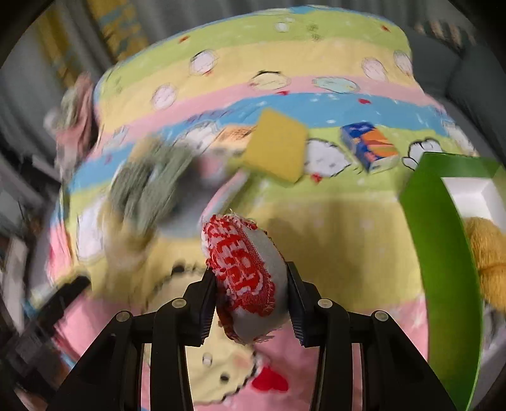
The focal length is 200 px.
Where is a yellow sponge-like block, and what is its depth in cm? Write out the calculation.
Position in the image: (275, 149)
Edge pixels: (251, 134), (305, 158)
Apparent size = √((305 - 251)² + (158 - 134)²) = 59 px
Physical size ≈ 6.4 cm
Depth = focal length × physical size / apparent size = 200 × 6.4 / 59 = 21.7 cm
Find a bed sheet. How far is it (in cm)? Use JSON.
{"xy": [332, 240], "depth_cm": 17.3}
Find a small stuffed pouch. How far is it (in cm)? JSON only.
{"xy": [245, 273], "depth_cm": 9.2}
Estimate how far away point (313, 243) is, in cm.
17.6
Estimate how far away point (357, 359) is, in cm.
10.4
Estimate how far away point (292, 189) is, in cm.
21.2
